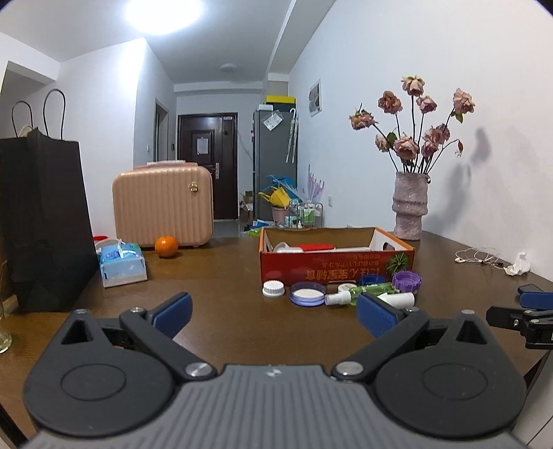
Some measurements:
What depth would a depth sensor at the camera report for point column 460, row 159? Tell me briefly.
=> I'd estimate 0.78 m.
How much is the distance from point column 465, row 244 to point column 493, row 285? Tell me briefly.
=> Roughly 0.40 m in a straight line.
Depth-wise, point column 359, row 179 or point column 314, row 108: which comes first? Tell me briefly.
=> That's point column 359, row 179.
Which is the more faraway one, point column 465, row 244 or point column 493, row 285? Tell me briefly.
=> point column 465, row 244
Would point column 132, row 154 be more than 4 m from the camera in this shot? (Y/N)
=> N.
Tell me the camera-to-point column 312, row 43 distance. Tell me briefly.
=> 2.34 m from the camera.
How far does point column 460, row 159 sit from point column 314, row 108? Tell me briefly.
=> The distance is about 1.98 m.
